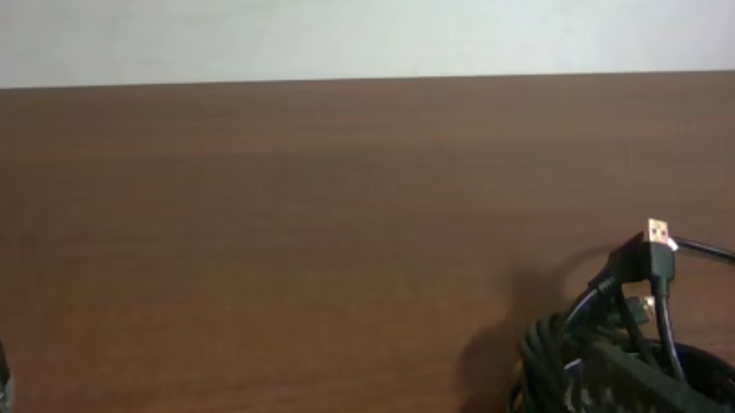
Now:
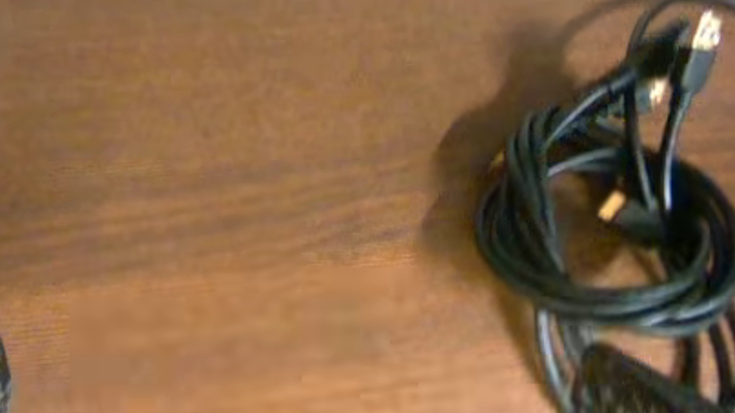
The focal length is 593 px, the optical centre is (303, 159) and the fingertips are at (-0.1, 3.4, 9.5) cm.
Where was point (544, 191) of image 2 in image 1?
[561, 371]
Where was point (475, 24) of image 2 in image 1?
[477, 269]
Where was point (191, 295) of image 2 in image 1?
out of view
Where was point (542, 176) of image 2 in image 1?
[558, 365]
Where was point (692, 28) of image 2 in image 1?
[645, 228]
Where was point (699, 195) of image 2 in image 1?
[715, 377]
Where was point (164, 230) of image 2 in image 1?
out of view
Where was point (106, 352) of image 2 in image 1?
out of view
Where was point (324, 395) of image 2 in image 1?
out of view
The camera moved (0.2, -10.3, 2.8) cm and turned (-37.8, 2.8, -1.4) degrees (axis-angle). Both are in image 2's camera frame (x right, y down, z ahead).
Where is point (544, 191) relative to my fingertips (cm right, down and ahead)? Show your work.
Same point in image 1: (561, 371)
Lens distortion: small
With the camera's turn undone = (561, 371) rotated by (37.8, -2.8, 1.4) degrees = (523, -29)
Shift in y = -29 − 191 = -220 px
Pixels from centre = -29 − 159 = -188 px
Depth = (focal length × move down − pixels from centre × move ahead) ÷ shift = (593 × (-10.3) − (-188) × 2.8) ÷ (-220) = (-6107.9 − (-526.4)) ÷ (-220) = -5581.5 ÷ (-220) = 25.4 cm
Right of the camera = (x − centre x) × depth ÷ focal length = (544 − 303) × 25.4 ÷ 593 = 10.3 cm
Down from the camera = (y − centre y) × depth ÷ focal length = (191 − 159) × 25.4 ÷ 593 = 1.4 cm
From the fingertips = (right, down, depth) − fingertips = (10.3, 1.4, 25.4) − (-0.1, 3.4, 9.5) = (10.4, -2.0, 15.9) cm
If I closed now, would that point be between the fingertips? no
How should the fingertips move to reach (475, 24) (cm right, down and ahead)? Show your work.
Same point in image 1: (477, 269)
Lens distortion: small
With the camera's turn undone = (477, 269) rotated by (37.8, -2.8, 1.4) degrees = (463, -141)
Shift in y = -141 − 24 = -165 px
Pixels from centre = -141 − 159 = -300 px
Depth = (focal length × move down − pixels from centre × move ahead) ÷ shift = (593 × (-10.3) − (-300) × 2.8) ÷ (-165) = (-6107.9 − (-840)) ÷ (-165) = -5267.9 ÷ (-165) = 31.9 cm
Right of the camera = (x − centre x) × depth ÷ focal length = (475 − 303) × 31.9 ÷ 593 = 9.3 cm
Down from the camera = (y − centre y) × depth ÷ focal length = (24 − 159) × 31.9 ÷ 593 = -7.3 cm
From the fingertips = (right, down, depth) − fingertips = (9.3, -7.3, 31.9) − (-0.1, 3.4, 9.5) = (9.4, -10.7, 22.4) cm
If I closed now, would that point be between the fingertips? no
